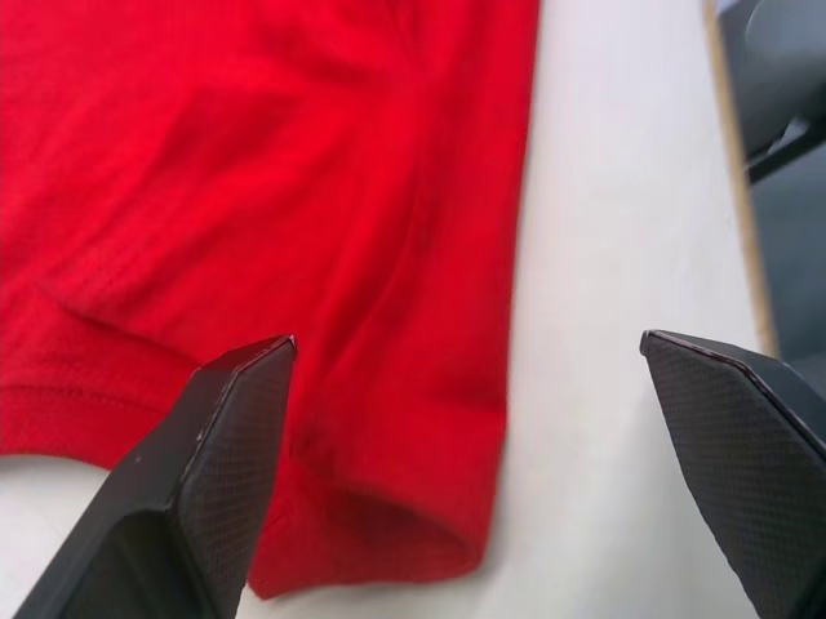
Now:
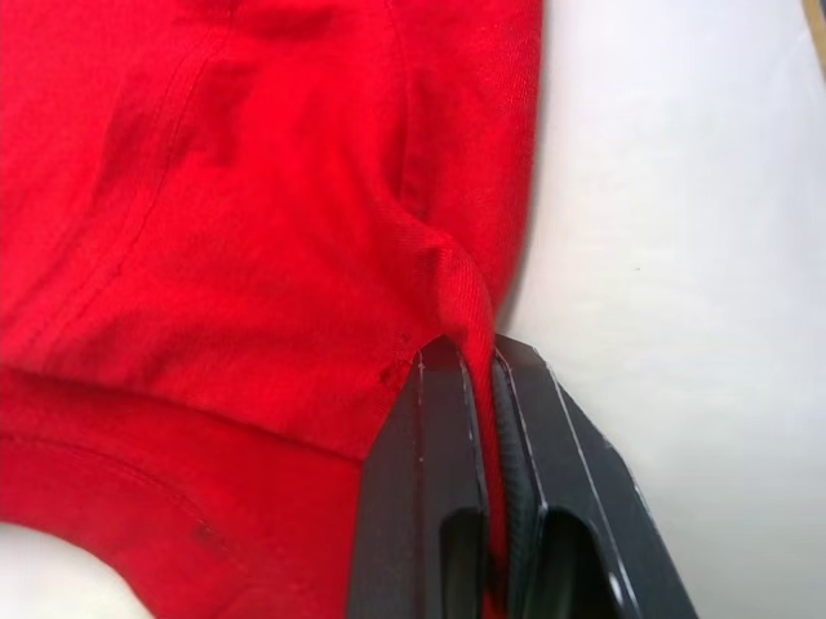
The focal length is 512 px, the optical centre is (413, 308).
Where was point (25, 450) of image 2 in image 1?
[106, 409]
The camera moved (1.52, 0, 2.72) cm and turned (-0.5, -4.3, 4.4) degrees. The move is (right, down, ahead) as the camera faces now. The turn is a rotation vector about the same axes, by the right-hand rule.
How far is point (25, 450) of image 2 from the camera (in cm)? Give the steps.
Same point in image 1: (106, 409)
Lens distortion: small
With the camera's turn undone = (106, 409) rotated by (0.5, 4.3, -4.4) degrees = (165, 421)
Disparity in x = 165 - 25 = 140 px
Pixels from centre = 165 - 413 = -248 px
Depth = (focal length · move right - pixels from centre · move ahead) / disparity = (512 · 1.52 - (-248) · 2.72) / 140 = (778.24 - (-674.56)) / 140 = 1452.8 / 140 = 10.4 cm
